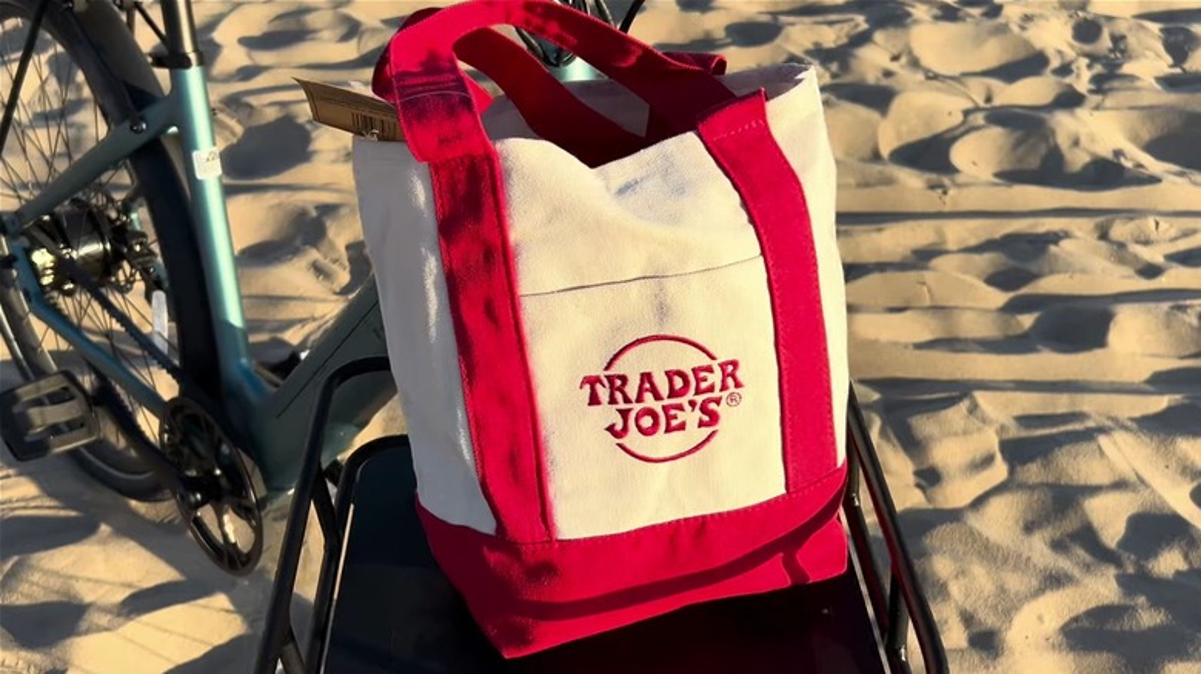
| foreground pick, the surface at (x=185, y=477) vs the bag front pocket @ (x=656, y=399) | The bag front pocket @ (x=656, y=399) |
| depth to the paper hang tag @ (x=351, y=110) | 940 millimetres |
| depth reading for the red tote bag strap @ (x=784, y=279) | 948 millimetres |
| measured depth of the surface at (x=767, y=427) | 965 millimetres |
